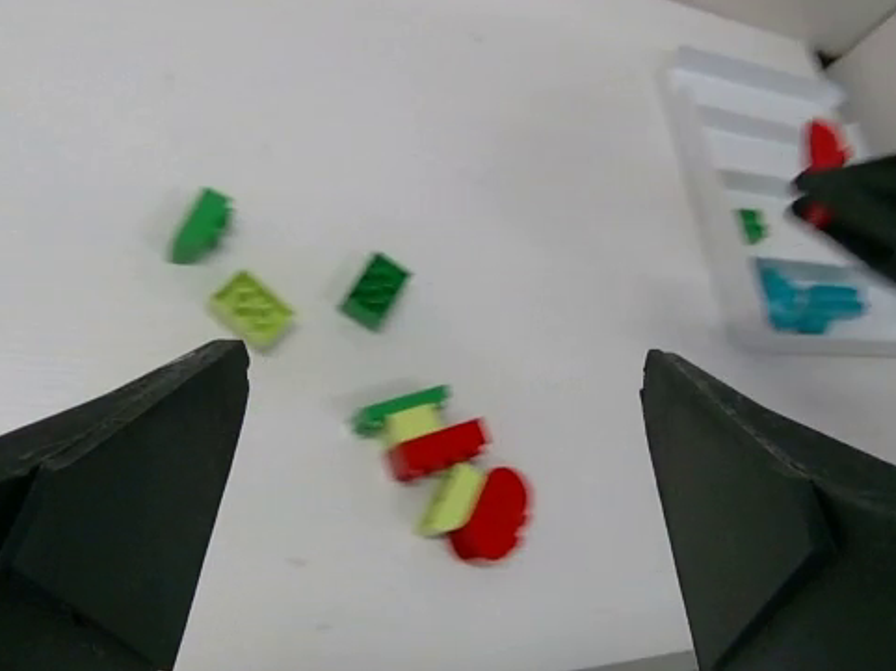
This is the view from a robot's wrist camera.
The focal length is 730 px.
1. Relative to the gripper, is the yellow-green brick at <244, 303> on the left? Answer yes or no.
Yes
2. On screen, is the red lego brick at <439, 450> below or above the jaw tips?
Below
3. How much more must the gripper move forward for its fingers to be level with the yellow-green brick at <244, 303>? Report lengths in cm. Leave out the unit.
21.1
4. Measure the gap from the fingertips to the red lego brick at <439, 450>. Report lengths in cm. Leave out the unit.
34.1
